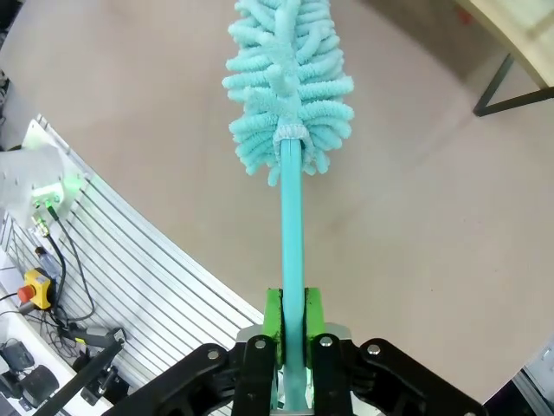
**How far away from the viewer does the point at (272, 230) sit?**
399 mm

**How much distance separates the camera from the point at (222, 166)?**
392 mm

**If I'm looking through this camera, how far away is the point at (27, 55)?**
400 mm

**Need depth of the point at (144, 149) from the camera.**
402 mm

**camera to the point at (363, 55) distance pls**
341 mm

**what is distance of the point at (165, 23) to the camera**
363 mm

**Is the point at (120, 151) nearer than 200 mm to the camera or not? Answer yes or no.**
no

